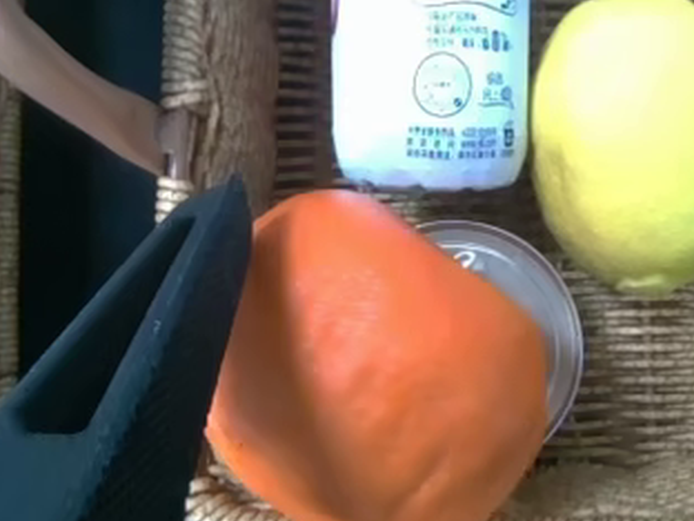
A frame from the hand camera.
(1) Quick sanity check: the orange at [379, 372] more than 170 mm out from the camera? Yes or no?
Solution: no
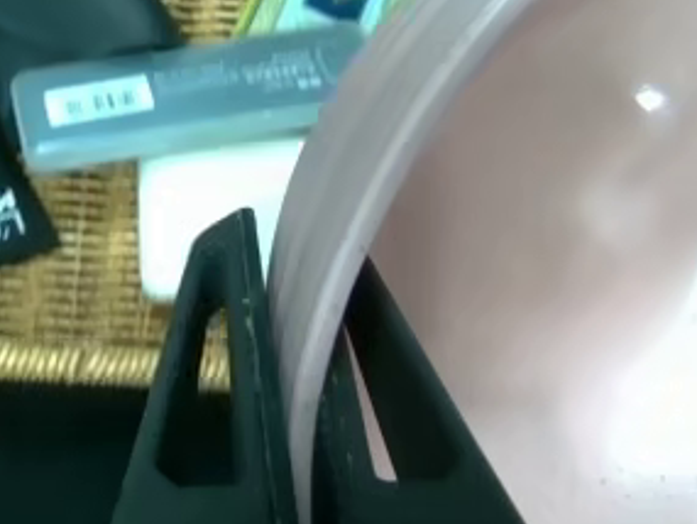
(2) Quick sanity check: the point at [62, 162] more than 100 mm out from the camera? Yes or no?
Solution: yes
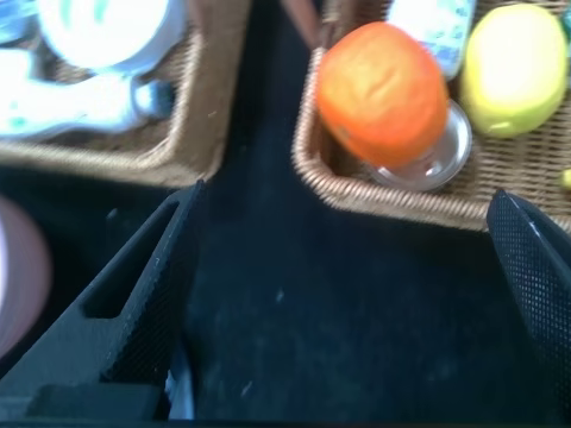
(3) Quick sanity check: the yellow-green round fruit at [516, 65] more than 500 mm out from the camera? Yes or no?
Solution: no
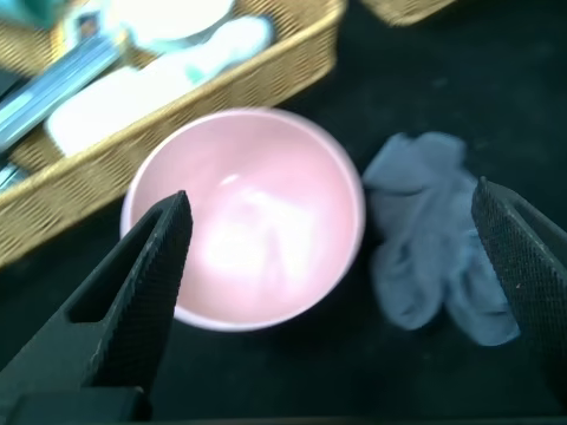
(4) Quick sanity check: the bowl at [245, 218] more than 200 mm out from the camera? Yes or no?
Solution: yes
